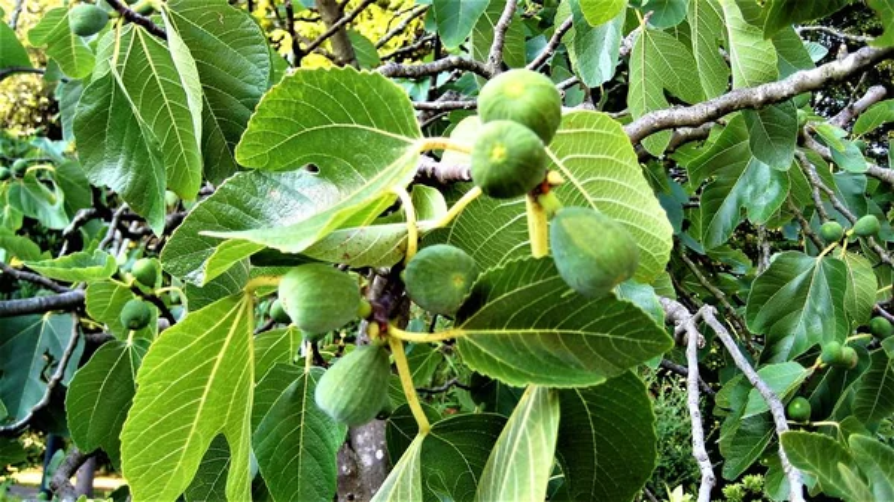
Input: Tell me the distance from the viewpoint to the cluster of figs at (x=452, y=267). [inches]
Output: 22.8in
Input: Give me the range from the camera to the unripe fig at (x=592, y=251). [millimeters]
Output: 517mm
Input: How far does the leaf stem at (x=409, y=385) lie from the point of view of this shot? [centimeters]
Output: 61.9cm
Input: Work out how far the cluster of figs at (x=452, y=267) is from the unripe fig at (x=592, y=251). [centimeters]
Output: 8.6cm
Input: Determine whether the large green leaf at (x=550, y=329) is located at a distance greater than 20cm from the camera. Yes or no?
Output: yes
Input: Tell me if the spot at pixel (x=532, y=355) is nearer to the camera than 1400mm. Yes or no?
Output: yes
